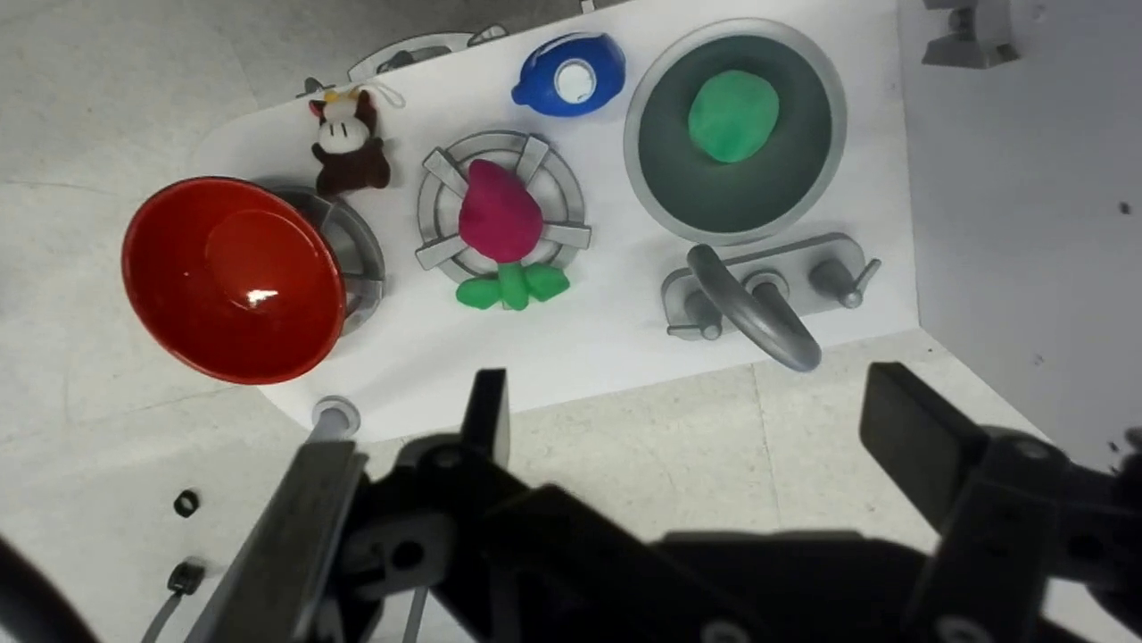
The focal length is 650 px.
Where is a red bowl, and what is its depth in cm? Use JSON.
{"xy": [224, 295], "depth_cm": 54.6}
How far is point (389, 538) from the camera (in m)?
0.110
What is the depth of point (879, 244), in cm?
52.2
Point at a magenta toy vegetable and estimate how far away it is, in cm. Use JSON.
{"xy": [499, 213], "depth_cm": 46.2}
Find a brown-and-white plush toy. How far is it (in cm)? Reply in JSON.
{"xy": [353, 170], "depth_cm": 49.5}
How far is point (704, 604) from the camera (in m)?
0.073
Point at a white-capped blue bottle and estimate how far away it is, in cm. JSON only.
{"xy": [545, 77], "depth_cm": 40.1}
